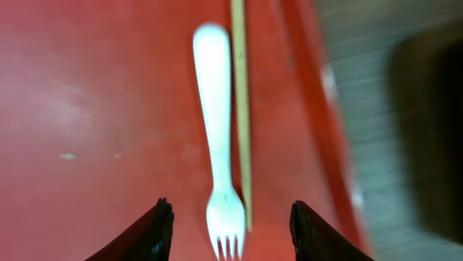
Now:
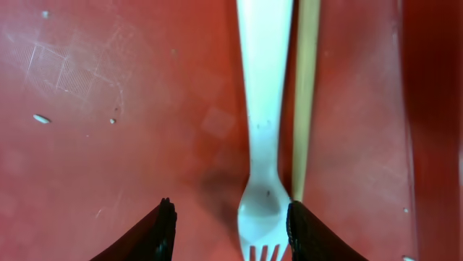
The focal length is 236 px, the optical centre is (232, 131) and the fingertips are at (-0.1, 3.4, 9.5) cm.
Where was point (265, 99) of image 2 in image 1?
[218, 137]
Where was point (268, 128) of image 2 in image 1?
[222, 155]
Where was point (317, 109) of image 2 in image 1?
[254, 144]
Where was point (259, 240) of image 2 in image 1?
[222, 232]
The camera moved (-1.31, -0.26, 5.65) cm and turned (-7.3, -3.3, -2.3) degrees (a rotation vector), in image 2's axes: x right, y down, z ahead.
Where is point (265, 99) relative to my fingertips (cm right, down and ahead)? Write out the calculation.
Same point in image 1: (218, 137)
Lens distortion: small
Corrected for the turn = (218, 137) rotated by (7.3, 3.3, 2.3) degrees = (232, 107)
Disparity in x = 232 - 265 = -33 px
Pixels from centre = 232 - 232 = 0 px
Depth = (focal length * move right - pixels from centre * move ahead) / disparity = (236 * (-1.31) - 0 * 5.65) / (-33) = (-309.16 - 0) / (-33) = -309.16 / (-33) = 9.4 cm
Right of the camera = (x - centre x) * depth / focal length = (265 - 232) * 9.4 / 236 = 1.3 cm
Down from the camera = (y - centre y) * depth / focal length = (99 - 131) * 9.4 / 236 = -1.3 cm
From the fingertips = (right, down, depth) - fingertips = (1.3, -1.3, 9.4) - (-0.1, 3.4, 9.5) = (1.4, -4.7, -0.1) cm
If I closed now, would that point be between the fingertips? no
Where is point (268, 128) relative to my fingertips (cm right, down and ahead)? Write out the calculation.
Same point in image 1: (222, 155)
Lens distortion: small
Corrected for the turn = (222, 155) rotated by (7.3, 3.3, 2.3) degrees = (235, 125)
Disparity in x = 235 - 268 = -33 px
Pixels from centre = 235 - 232 = 3 px
Depth = (focal length * move right - pixels from centre * move ahead) / disparity = (236 * (-1.31) - 3 * 5.65) / (-33) = (-309.16 - 16.95) / (-33) = -326.11 / (-33) = 9.9 cm
Right of the camera = (x - centre x) * depth / focal length = (268 - 232) * 9.9 / 236 = 1.5 cm
Down from the camera = (y - centre y) * depth / focal length = (128 - 131) * 9.9 / 236 = -0.1 cm
From the fingertips = (right, down, depth) - fingertips = (1.5, -0.1, 9.9) - (-0.1, 3.4, 9.5) = (1.6, -3.5, 0.4) cm
If I closed now, would that point be between the fingertips? no
